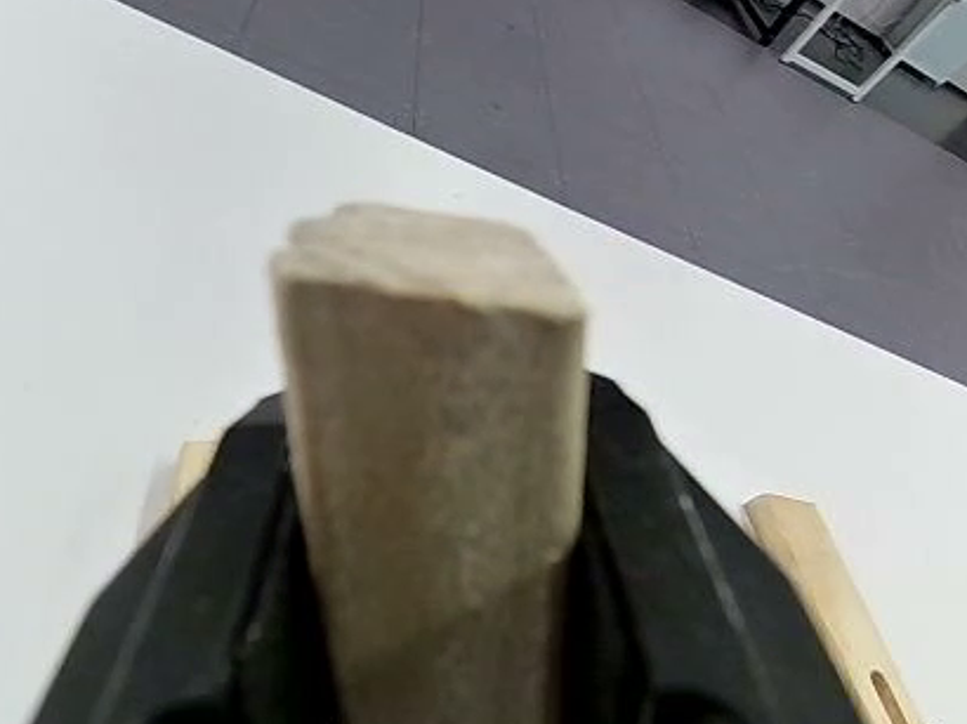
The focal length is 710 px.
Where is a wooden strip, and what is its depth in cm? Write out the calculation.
Pixel: (428, 326)
Opposite edges: (310, 554), (574, 538)
Size in pixels = √((574 - 310)² + (554 - 538)²) = 264 px
Real size ≈ 2.2 cm
Distance = focal length × real size / size in pixels = 710 × 2.2 / 264 = 5.9 cm
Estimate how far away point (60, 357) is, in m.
0.29
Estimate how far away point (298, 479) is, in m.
0.06
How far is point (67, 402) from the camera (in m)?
0.28
